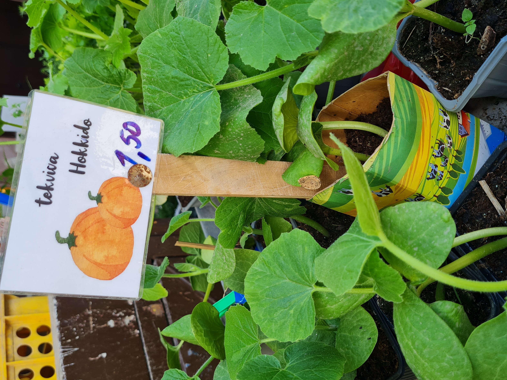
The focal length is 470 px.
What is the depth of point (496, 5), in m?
0.302
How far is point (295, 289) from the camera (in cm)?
30.7
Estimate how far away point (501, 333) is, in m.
0.231
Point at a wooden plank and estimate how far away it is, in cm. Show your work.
Location: (230, 178)
Endpoints: (157, 174), (343, 175)
Span in the image = sqrt((343 - 157)^2 + (175 - 174)^2) = 186 px
Real span ≈ 12.7 cm
Depth = focal length * real span / span in the image = 470 * 12.7 / 186 = 32.1 cm
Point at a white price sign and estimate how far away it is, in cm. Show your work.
Location: (81, 200)
Endpoints: (63, 294), (98, 104)
Span in the image = sqrt((98 - 63)^2 + (294 - 104)^2) = 193 px
Real span ≈ 12.0 cm
Depth = focal length * real span / span in the image = 470 * 12.0 / 193 = 29.2 cm
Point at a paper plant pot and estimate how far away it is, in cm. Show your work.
Location: (409, 146)
Endpoints: (325, 142), (502, 141)
Span in the image = sqrt((502 - 325)^2 + (142 - 141)^2) = 177 px
Real span ≈ 11.7 cm
Depth = focal length * real span / span in the image = 470 * 11.7 / 177 = 31.1 cm
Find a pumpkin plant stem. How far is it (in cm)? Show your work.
Location: (266, 75)
Endpoints: (216, 89), (316, 54)
Span in the image = sqrt((316 - 216)^2 + (89 - 54)^2) = 106 px
Real span ≈ 7.2 cm
Depth = focal length * real span / span in the image = 470 * 7.2 / 106 = 31.9 cm
